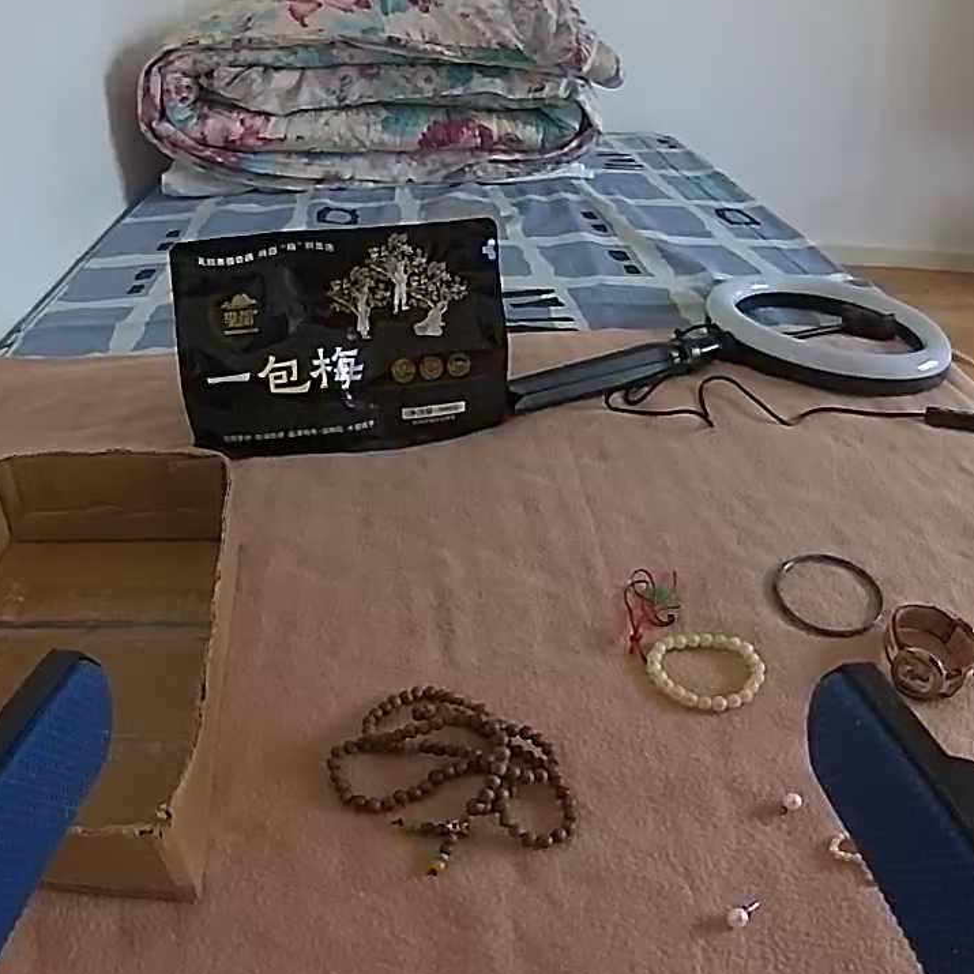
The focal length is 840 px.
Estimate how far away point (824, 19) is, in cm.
162.0
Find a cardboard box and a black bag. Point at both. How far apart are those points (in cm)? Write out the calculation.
Cardboard box: pixel (97, 556), depth ≈ 48.0 cm
Black bag: pixel (316, 335), depth ≈ 58.5 cm
Offset across the image ≈ 18.9 cm
Depth offset = 58.5 − 48.0 = 10.5 cm
Distance = √(offset across the image² + depth offset²) = √(18.9² + 10.5²) = 21.6 cm
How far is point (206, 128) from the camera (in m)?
1.178
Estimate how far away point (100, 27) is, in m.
1.084
